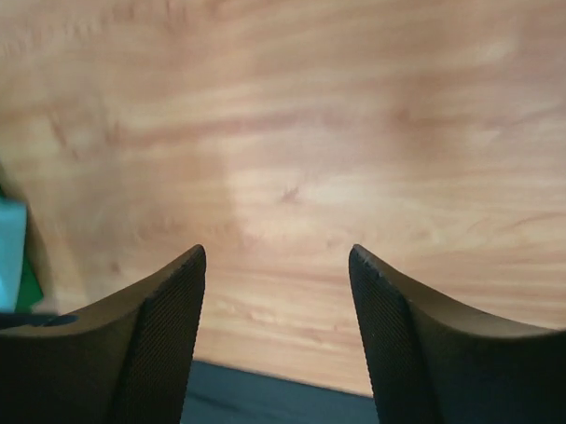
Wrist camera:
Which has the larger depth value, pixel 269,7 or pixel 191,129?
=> pixel 191,129
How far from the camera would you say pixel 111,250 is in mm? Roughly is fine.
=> 433 mm
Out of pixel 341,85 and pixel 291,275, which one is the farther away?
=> pixel 291,275
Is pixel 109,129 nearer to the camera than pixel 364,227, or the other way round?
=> pixel 364,227
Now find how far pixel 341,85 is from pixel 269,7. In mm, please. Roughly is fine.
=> 78 mm
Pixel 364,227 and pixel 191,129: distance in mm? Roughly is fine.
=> 175 mm
